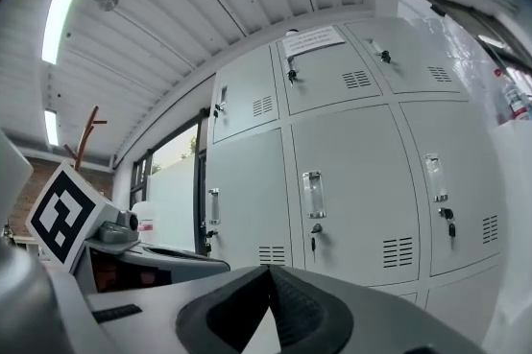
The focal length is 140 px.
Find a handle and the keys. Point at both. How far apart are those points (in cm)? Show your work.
Handle: at (315, 195), depth ≈ 32.3 cm
Keys: at (313, 234), depth ≈ 31.4 cm
Offset in the image plane ≈ 8.9 cm
Depth offset = 32.3 - 31.4 = 0.9 cm
Straight-line distance = √(offset in the image plane² + depth offset²) = √(8.9² + 0.9²) = 8.9 cm
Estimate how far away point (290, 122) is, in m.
0.373
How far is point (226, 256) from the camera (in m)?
0.391
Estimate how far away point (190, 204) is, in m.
1.595
